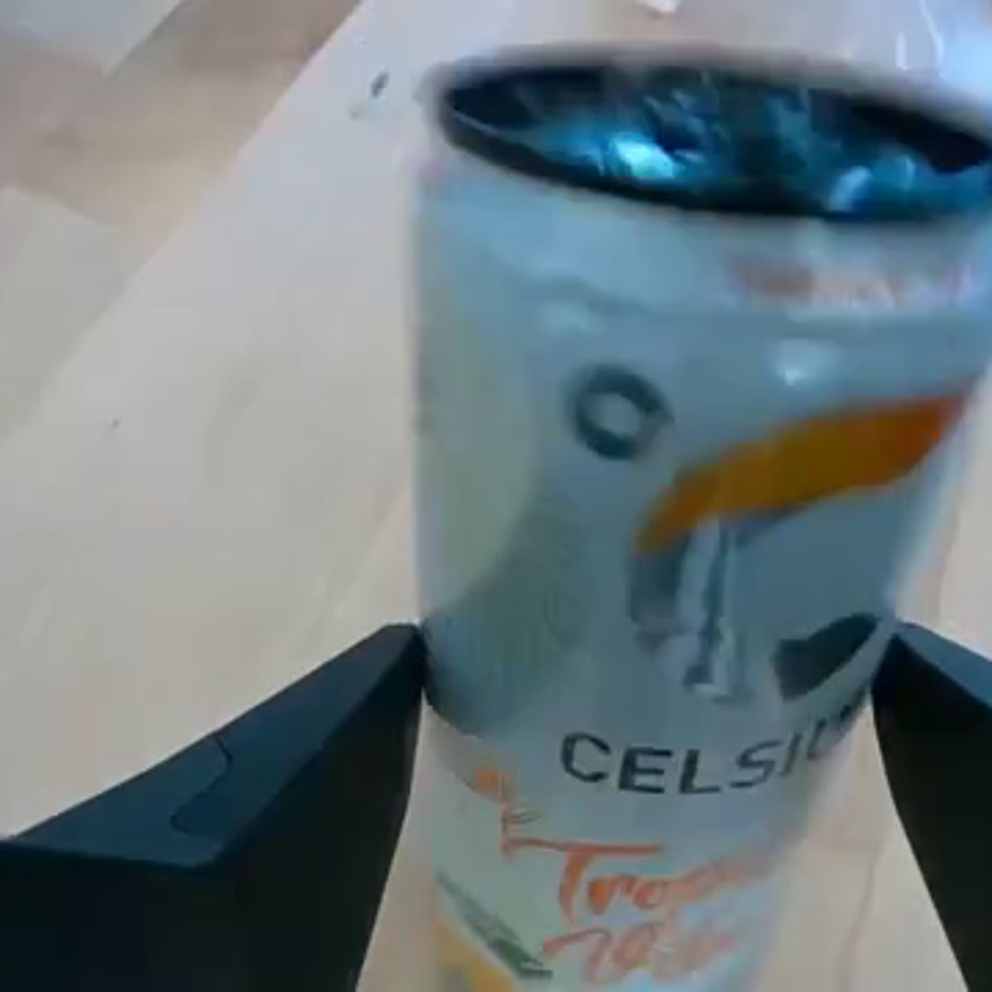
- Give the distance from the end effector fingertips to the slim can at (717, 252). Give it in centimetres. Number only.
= 5.4
